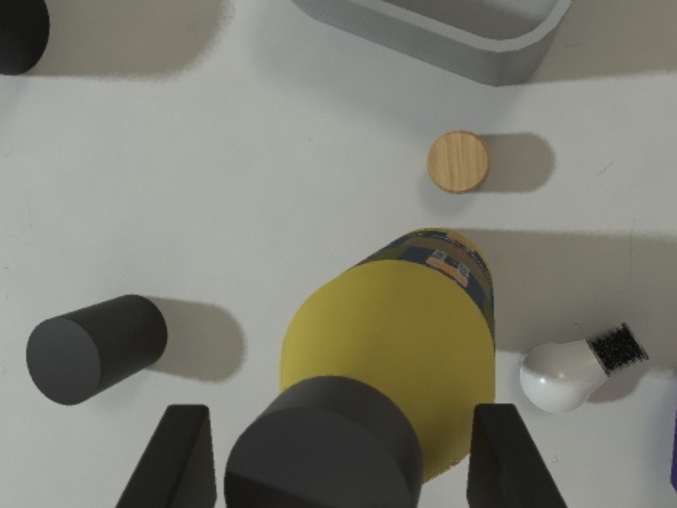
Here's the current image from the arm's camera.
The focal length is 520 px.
farthest of the bulb at pixel (576,369) and the surface at (247,109)	The surface at (247,109).
real distance the cylinder at pixel (459,161) to the bulb at pixel (576,369)	0.094 m.
the cylinder at pixel (459,161) z-depth	0.203 m.
depth reading for the surface at (384,221)	0.242 m.
